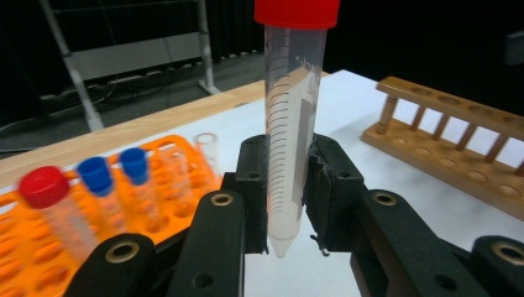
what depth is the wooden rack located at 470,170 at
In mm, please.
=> 305 mm
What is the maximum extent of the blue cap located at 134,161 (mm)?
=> 22 mm
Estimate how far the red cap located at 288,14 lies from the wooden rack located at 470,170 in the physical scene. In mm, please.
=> 342 mm
